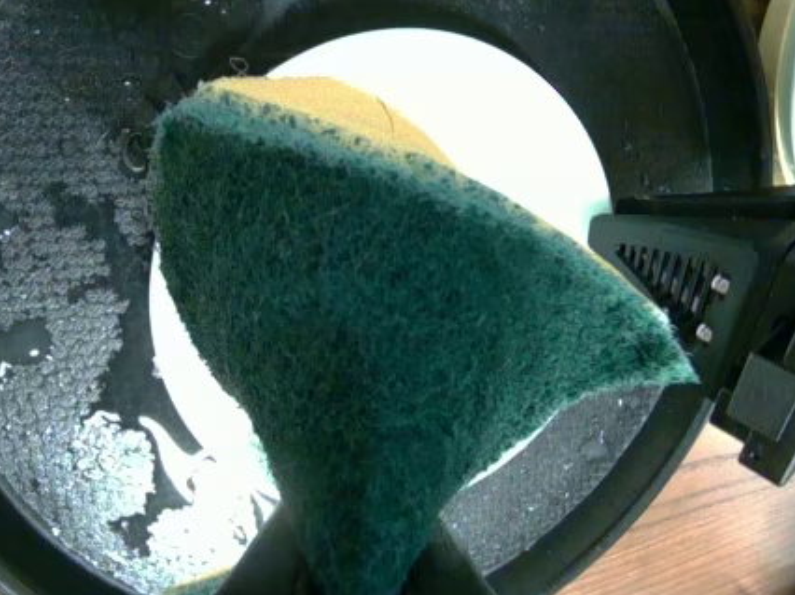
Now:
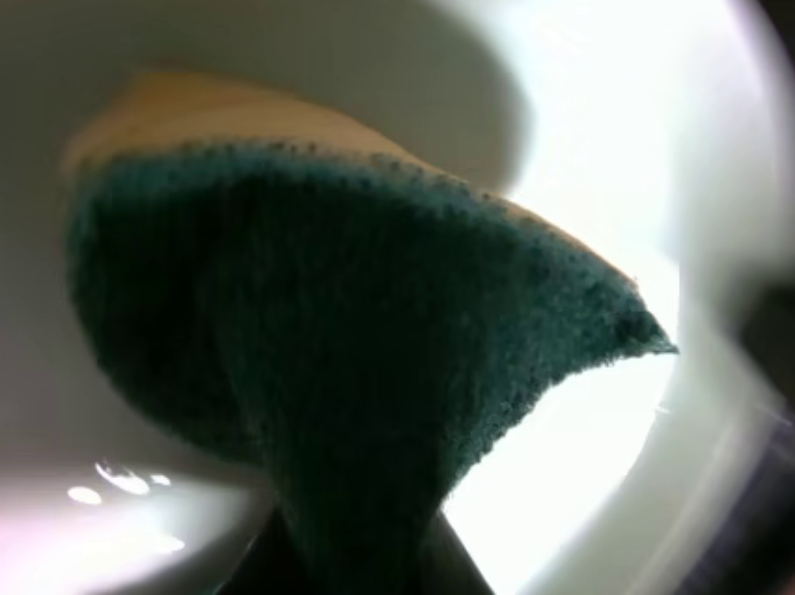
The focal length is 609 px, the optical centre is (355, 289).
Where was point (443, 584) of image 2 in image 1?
on the gripper
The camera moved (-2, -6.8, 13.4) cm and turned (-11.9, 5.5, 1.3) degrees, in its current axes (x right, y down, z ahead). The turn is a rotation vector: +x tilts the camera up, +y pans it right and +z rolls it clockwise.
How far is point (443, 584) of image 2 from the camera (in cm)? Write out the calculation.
Same point in image 1: it moves with the camera, so can't triangulate
Depth ~ 6.1 cm
